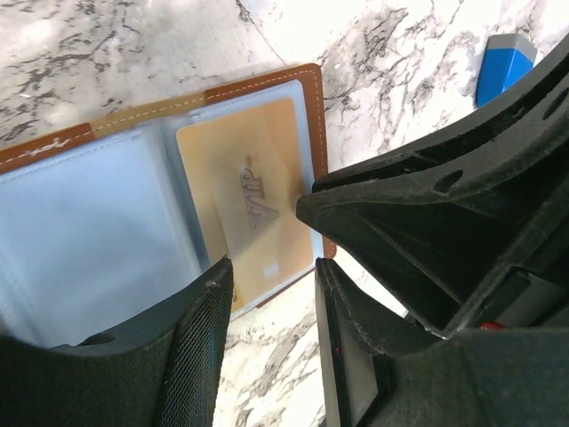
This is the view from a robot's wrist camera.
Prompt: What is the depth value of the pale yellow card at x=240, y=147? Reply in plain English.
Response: The image puts the pale yellow card at a depth of 6.2 inches.

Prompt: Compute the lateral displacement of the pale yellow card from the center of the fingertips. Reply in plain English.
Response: Compared with the fingertips, the pale yellow card sits off to the side by 0.5 inches left.

